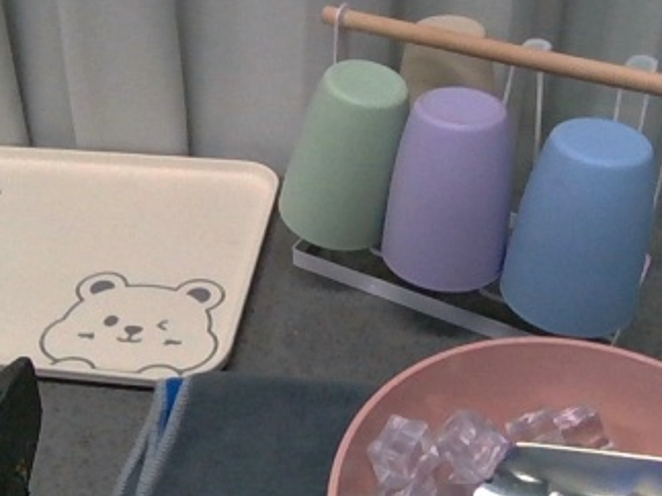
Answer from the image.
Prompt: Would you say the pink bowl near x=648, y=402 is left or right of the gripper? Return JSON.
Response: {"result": "right"}

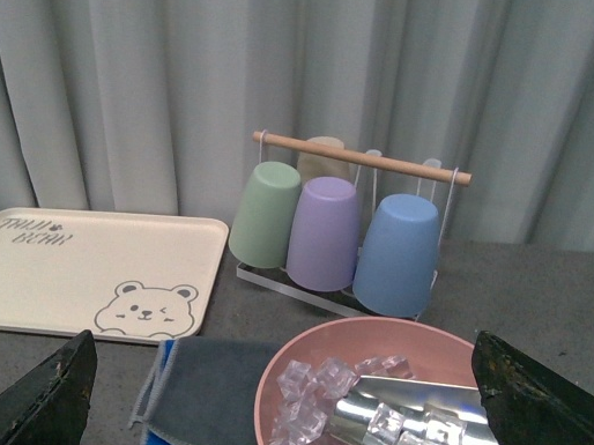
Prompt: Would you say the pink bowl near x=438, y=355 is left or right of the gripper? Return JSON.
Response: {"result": "right"}

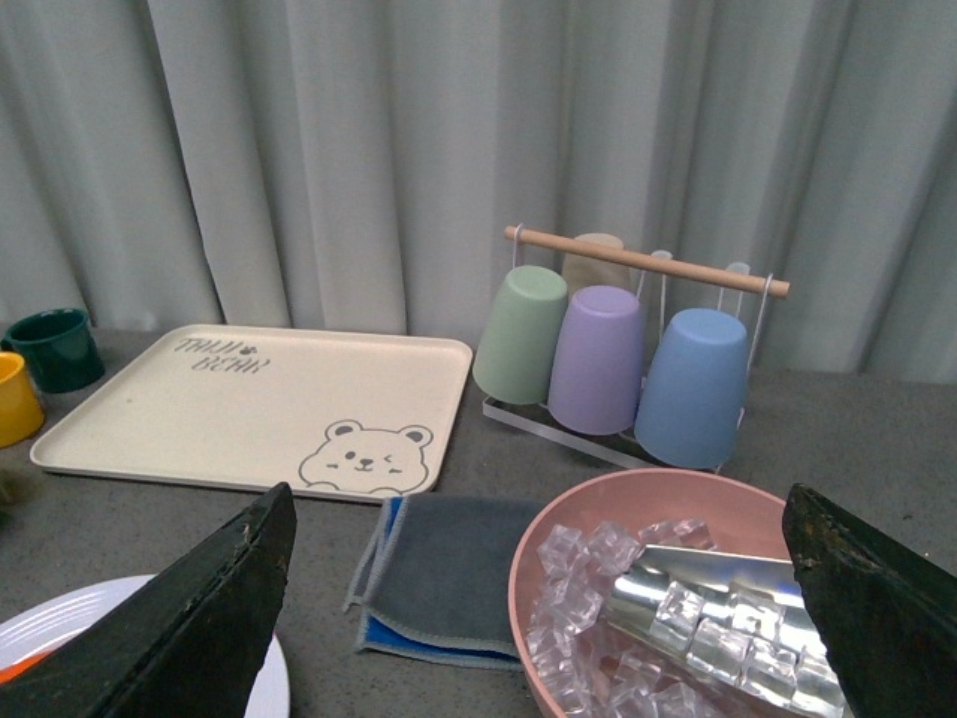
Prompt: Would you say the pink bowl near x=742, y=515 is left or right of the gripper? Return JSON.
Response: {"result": "right"}

